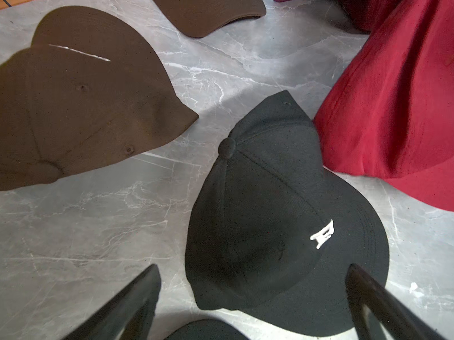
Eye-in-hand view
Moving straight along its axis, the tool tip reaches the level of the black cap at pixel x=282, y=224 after 40 mm.
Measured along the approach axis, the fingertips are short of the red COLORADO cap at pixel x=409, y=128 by 93 mm.
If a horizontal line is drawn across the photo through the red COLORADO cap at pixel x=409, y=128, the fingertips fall below it.
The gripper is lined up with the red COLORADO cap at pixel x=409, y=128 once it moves 129 mm right and 43 mm up.
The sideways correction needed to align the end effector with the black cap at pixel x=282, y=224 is 19 mm right.
